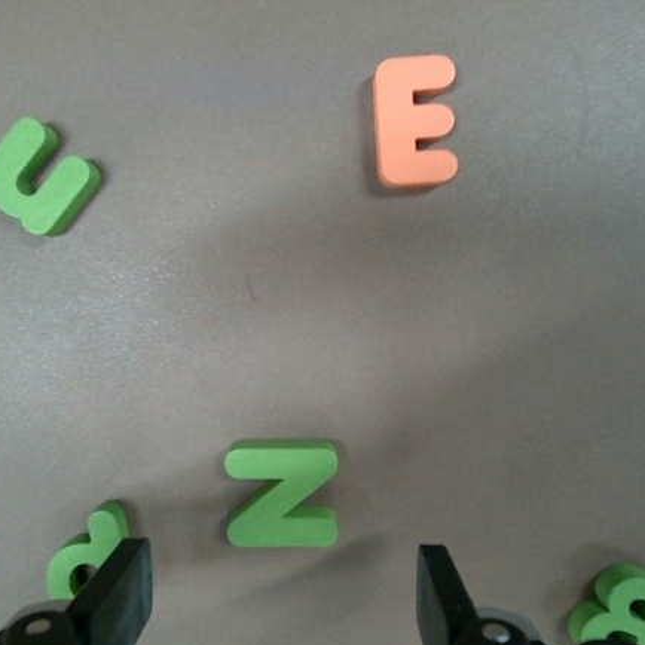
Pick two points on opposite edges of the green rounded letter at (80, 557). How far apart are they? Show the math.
Physical span ≈ 3.3 cm
Endpoints: (48, 594), (124, 509)
Apparent span = √((124 - 48)² + (594 - 509)²) = 114 px
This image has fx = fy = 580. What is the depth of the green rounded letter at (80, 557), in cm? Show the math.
Distance = focal length · physical span / apparent span = 580 · 3.3 / 114 = 16.8 cm
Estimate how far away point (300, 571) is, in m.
0.174
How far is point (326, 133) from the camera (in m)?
0.155
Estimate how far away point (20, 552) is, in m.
0.171
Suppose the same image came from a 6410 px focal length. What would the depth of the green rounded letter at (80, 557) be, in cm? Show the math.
Distance = focal length · physical span / apparent span = 6410 · 3.3 / 114 = 185.6 cm
